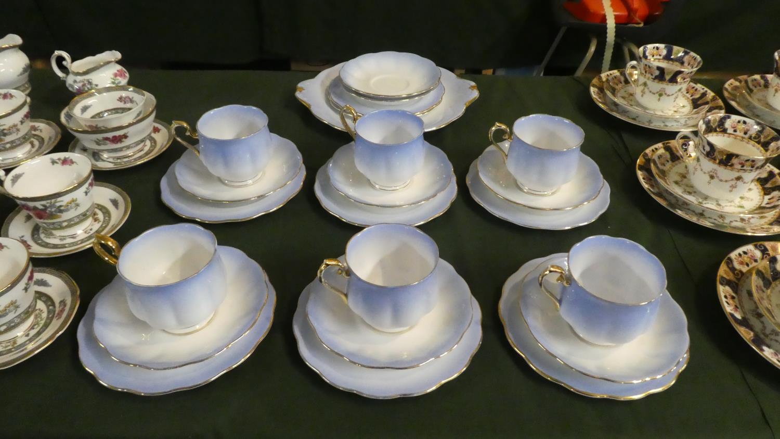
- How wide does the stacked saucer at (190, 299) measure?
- 0.165 metres
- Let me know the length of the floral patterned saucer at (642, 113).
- 0.173 metres
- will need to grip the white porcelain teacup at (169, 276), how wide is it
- 0.091 metres
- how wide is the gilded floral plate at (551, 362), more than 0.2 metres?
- No
